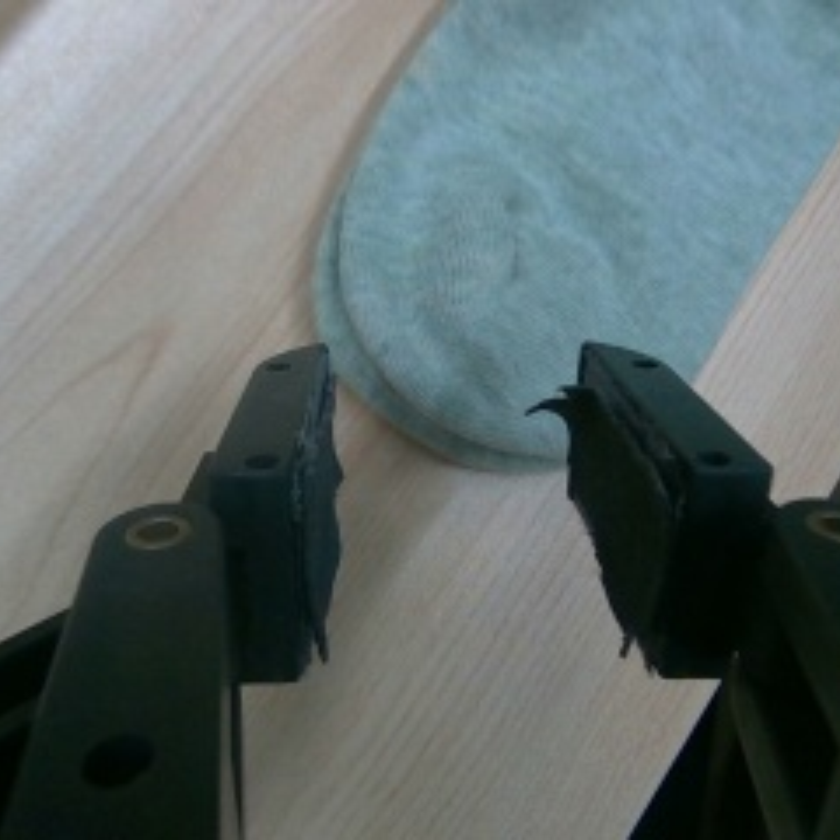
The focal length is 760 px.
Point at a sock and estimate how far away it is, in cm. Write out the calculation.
Position in the image: (607, 134)
Edge pixels: (412, 69), (750, 273)
Size in pixels = √((750 − 412)² + (273 − 69)²) = 395 px
True size ≈ 7.9 cm
Depth = focal length × true size / size in pixels = 760 × 7.9 / 395 = 15.2 cm
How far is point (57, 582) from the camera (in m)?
0.126
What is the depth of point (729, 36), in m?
0.157
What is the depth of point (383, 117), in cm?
13.7
